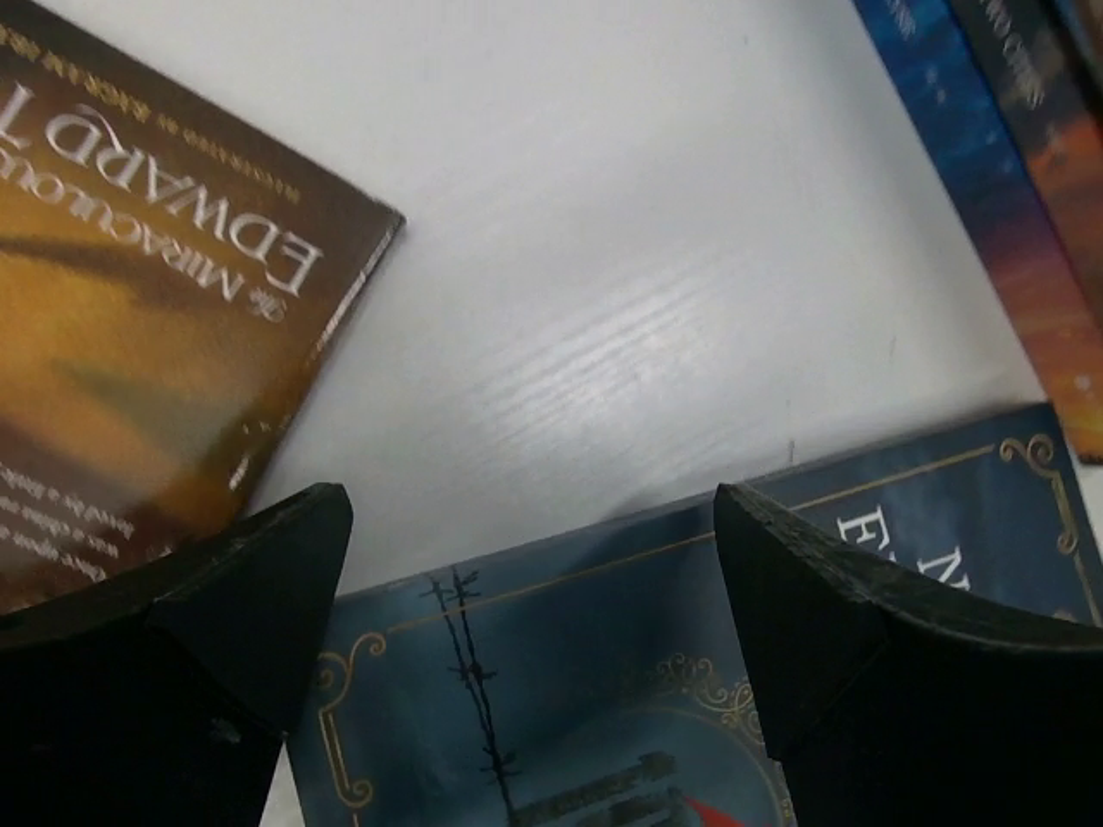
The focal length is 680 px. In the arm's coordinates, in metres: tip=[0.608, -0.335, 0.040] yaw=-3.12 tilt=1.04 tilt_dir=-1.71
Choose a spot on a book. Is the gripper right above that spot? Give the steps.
Book: at (185, 262)
Spot straight below the gripper: (519, 497)
Offset right in the image ≈ -0.071 m
Offset up in the image ≈ 0.047 m
Image right, in the arm's axes = (cos(yaw), sin(yaw)) = (cos(-3.12), sin(-3.12)) = (-1.000, -0.022)
Image up, in the arm's axes = (-sin(yaw), cos(yaw)) = (0.022, -1.000)
Move = offset right × image right + offset up × image up = -0.071 × (-1.000, -0.022) + 0.047 × (0.022, -1.000) = (0.072, -0.045) m
Goal = tip + move = (0.608, -0.335) + (0.072, -0.045) = (0.680, -0.380) m
Distance to move = √(0.072² + (-0.045)²) = 0.085 m
Lined up (within 0.02 m)? 0.085 ≥ 0.02, so no
